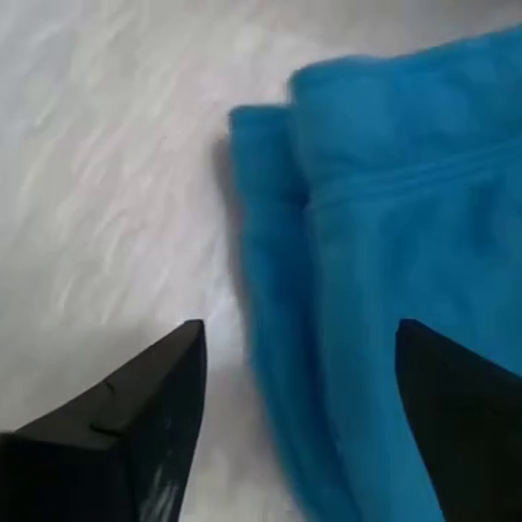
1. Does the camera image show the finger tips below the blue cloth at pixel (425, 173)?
Yes.
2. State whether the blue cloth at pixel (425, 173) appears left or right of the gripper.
Right.
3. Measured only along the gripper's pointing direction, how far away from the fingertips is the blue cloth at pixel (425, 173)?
6.5 cm.
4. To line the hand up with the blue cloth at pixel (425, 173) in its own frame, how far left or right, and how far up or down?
Right: 4.7 cm; up: 2.8 cm.
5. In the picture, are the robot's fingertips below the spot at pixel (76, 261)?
Yes.
